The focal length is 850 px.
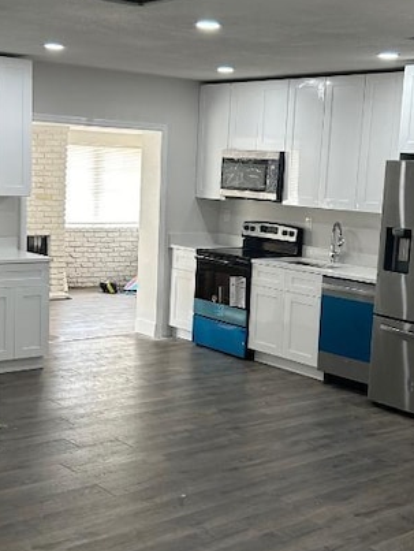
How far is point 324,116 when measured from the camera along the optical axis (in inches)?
280

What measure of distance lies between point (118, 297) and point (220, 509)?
22.0ft

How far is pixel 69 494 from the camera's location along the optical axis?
4.31m

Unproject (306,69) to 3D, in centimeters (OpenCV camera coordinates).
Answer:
(80, -165, 686)

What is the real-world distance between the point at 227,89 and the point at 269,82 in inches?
21.9

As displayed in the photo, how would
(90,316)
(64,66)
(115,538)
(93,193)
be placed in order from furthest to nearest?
(93,193) → (90,316) → (64,66) → (115,538)

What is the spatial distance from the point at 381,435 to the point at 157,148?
151 inches

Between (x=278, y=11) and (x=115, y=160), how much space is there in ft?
22.6

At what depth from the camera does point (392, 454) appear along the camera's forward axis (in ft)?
16.9

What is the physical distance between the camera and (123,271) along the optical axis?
11.5 meters

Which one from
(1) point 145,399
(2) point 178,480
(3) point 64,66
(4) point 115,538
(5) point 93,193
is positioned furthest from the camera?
(5) point 93,193

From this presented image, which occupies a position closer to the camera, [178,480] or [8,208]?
[178,480]

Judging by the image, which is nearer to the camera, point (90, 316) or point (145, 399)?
point (145, 399)

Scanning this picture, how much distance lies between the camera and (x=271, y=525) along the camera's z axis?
160 inches

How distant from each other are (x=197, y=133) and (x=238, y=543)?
207 inches

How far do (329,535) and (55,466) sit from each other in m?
1.60

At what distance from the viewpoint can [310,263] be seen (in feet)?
24.4

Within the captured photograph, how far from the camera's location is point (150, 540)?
3821 mm

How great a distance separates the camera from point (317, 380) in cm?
689

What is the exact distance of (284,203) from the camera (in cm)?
750

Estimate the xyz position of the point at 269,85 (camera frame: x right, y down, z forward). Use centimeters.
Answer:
(56, -169, 761)

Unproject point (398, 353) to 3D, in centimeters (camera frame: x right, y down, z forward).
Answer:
(135, 55, 598)

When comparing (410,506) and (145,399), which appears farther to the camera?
(145,399)
